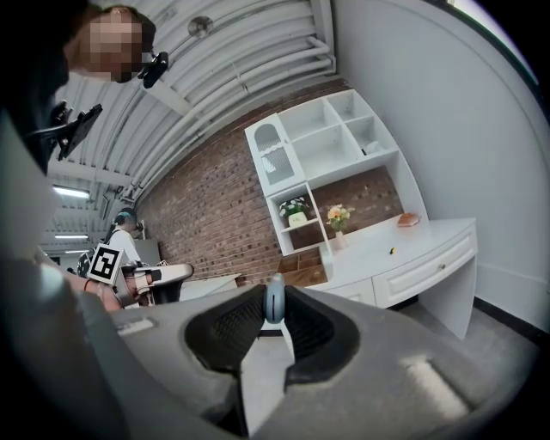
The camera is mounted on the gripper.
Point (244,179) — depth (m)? 1.300 m from the camera.
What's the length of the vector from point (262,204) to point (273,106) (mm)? Close to 1236 mm.
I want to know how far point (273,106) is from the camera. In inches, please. Somewhere near 49.7 in.
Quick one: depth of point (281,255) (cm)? The camera is 115.1 cm from point (281,255).
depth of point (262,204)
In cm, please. Maybe 122.8 cm.
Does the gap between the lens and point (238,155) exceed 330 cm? No.
